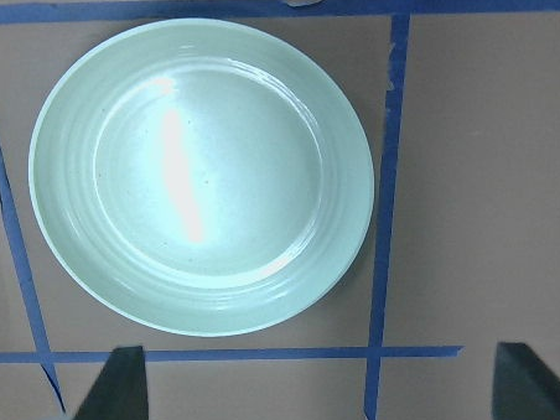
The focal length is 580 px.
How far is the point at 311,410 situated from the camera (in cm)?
43.6

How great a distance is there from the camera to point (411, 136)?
1.123 ft

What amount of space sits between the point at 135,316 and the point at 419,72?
0.741ft

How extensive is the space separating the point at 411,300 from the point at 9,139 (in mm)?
275

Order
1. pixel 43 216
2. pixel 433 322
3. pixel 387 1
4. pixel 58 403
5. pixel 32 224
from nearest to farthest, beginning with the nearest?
pixel 387 1, pixel 43 216, pixel 32 224, pixel 433 322, pixel 58 403

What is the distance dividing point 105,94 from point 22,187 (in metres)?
0.087

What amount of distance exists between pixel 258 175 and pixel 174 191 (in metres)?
0.052

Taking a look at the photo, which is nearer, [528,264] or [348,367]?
[528,264]

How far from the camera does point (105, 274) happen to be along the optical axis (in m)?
0.361

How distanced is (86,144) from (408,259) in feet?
0.697

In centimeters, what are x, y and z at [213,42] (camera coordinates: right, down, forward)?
(-3.5, -8.7, 30.3)

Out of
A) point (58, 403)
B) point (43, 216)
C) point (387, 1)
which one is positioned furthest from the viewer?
point (58, 403)

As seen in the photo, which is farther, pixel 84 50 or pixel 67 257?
pixel 67 257

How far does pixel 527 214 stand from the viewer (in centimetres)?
36.5

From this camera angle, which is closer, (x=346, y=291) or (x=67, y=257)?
(x=67, y=257)

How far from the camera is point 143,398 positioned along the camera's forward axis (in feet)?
0.457

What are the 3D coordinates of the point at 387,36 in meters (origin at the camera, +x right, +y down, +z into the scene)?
(0.058, -0.095, 0.317)

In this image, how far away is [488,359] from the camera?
1.364 ft

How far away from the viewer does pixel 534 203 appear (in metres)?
0.362

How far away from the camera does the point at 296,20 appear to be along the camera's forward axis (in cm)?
31.3

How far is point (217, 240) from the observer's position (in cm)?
36.4

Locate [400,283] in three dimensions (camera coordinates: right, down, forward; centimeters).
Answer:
(8.1, 4.9, 38.7)

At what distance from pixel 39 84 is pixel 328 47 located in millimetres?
164
